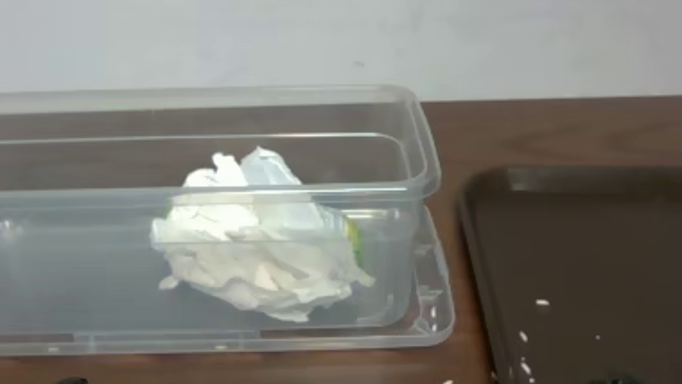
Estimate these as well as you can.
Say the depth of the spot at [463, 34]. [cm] About 58.0 cm from the camera.
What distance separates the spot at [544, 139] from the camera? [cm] Estimated at 53.8 cm.
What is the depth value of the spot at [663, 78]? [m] About 0.606 m.
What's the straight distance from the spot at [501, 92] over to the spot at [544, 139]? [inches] I'd say 3.7 in.
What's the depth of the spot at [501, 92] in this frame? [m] 0.611 m from the camera.
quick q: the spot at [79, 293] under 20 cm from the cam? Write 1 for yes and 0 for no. 0
